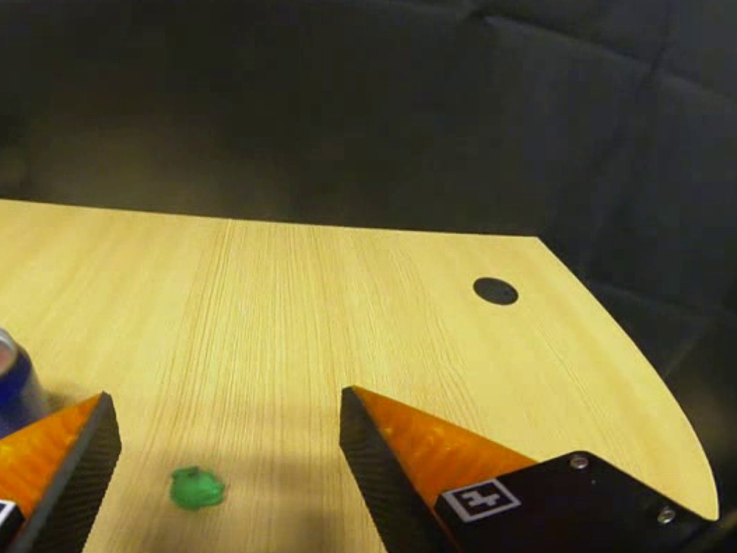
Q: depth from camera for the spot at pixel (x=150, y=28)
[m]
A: 0.328 m
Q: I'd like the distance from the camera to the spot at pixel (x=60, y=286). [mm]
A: 333 mm
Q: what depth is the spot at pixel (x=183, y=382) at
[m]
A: 0.291 m
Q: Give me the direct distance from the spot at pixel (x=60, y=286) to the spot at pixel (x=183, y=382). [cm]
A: 16.8 cm
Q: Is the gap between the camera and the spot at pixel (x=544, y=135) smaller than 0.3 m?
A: no
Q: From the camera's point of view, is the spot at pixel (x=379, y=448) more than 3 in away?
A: yes
